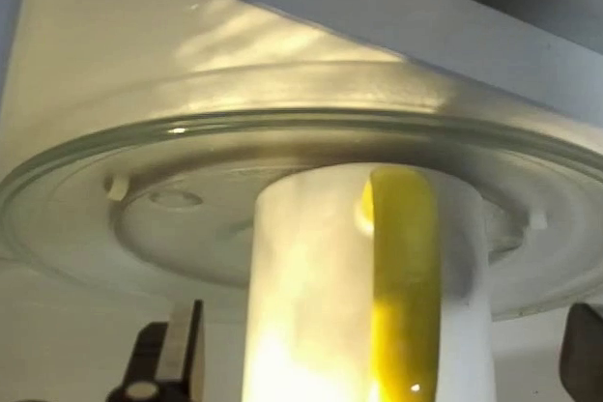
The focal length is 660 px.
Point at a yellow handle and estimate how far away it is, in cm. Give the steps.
Location: (406, 311)
Edge pixels: (371, 314), (441, 313)
Span in pixels = sqrt((441 - 371)^2 + (314 - 313)^2) = 70 px
Actual span: about 1.7 cm
Distance = focal length * actual span / span in pixels = 660 * 1.7 / 70 = 16.0 cm
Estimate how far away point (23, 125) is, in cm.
20.0
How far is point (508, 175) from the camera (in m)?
0.208
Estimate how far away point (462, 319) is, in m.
0.198
